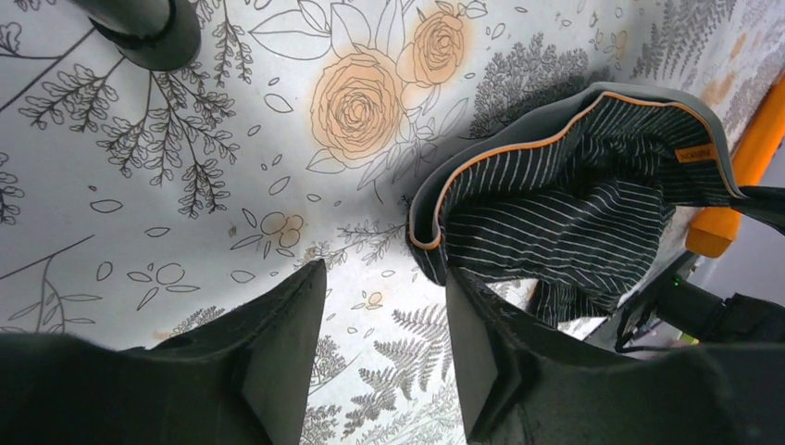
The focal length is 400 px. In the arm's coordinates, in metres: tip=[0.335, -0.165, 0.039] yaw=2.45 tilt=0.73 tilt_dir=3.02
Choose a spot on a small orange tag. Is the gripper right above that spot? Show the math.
Small orange tag: pixel (697, 154)
Going straight down, the gripper lands at: (347, 244)
Offset right in the picture ≈ 0.231 m
Offset up in the picture ≈ 0.008 m
Picture right, in the arm's axes = (cos(yaw), sin(yaw)) = (cos(2.45), sin(2.45)) = (-0.770, 0.638)
Picture up, in the arm's axes = (-sin(yaw), cos(yaw)) = (-0.638, -0.770)
Move = offset right * picture right + offset up * picture up = 0.231 * (-0.770, 0.638) + 0.008 * (-0.638, -0.770) = (-0.183, 0.141) m
New position = tip + move = (0.335, -0.165) + (-0.183, 0.141) = (0.152, -0.024) m
Length of the move = sqrt((-0.183)^2 + 0.141^2) = 0.231 m
Lined up (within 0.02 m)? 0.231 >= 0.02, so no
